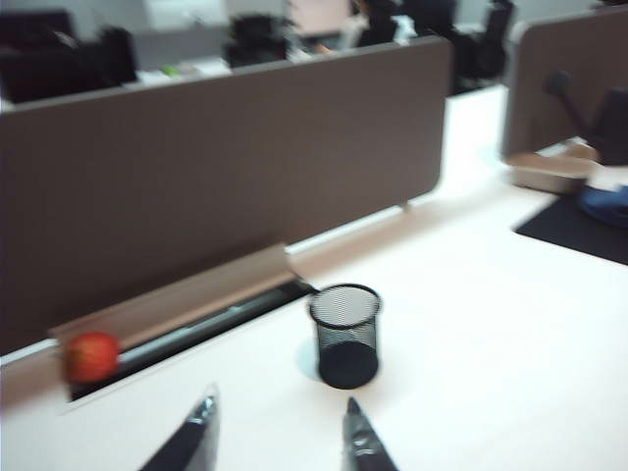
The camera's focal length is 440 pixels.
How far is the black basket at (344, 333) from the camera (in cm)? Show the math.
Physical span ≈ 12.7 cm
Opposite edges: (344, 284), (344, 389)
Span in pixels = 389 - 284 = 105 px
Depth = focal length · physical span / span in pixels = 440 · 12.7 / 105 = 53.2 cm
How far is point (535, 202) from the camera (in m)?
0.956
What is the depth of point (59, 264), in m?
0.618
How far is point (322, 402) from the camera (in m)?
0.529
